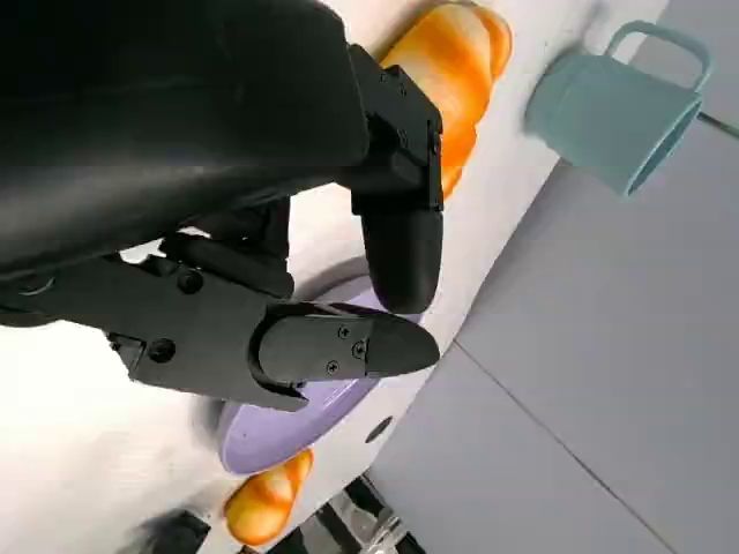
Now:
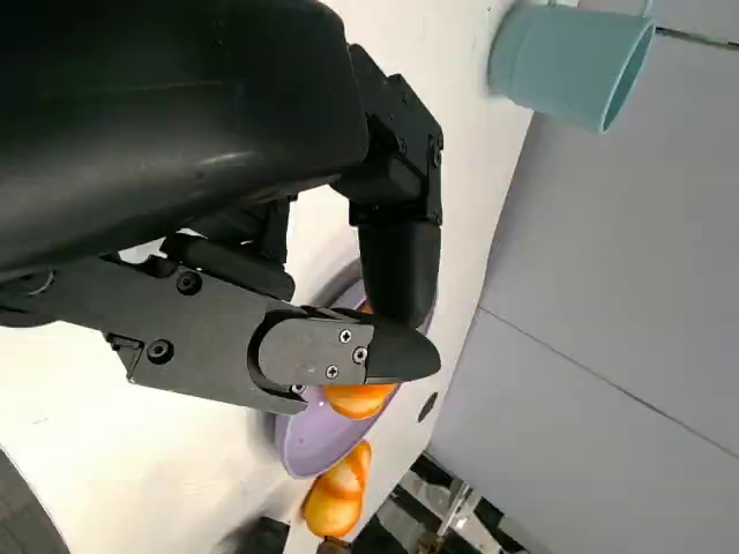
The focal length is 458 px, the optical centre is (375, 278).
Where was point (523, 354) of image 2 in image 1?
[486, 399]
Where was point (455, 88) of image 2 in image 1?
[492, 116]
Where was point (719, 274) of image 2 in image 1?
[698, 363]
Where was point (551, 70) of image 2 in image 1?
[590, 123]
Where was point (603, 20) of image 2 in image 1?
[654, 86]
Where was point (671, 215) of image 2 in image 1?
[665, 295]
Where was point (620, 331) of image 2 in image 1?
[588, 398]
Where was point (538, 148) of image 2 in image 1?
[550, 199]
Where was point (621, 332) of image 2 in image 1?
[589, 399]
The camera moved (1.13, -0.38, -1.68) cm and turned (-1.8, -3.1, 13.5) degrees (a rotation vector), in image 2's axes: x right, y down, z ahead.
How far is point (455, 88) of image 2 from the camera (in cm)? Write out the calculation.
In image 1: (492, 116)
Lens distortion: small
Corrected for the turn = (492, 116) rotated by (1.8, 3.1, -13.5) degrees = (476, 71)
Parallax in x = 476 − 455 = 21 px
Pixels from centre = 476 − 375 = 101 px
Depth = (focal length × move right − pixels from centre × move ahead) / parallax = (458 × 1.13 − 101 × (-1.68)) / 21 = (517.54 − (-169.68)) / 21 = 687.22 / 21 = 32.7 cm
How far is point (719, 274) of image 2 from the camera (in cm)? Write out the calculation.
In image 1: (698, 363)
Lens distortion: small
Corrected for the turn = (698, 363) rotated by (1.8, 3.1, -13.5) degrees = (745, 268)
Parallax in x = 745 − 719 = 26 px
Pixels from centre = 745 − 375 = 370 px
Depth = (focal length × move right − pixels from centre × move ahead) / parallax = (458 × 1.13 − 370 × (-1.68)) / 26 = (517.54 − (-621.6)) / 26 = 1139.14 / 26 = 43.8 cm
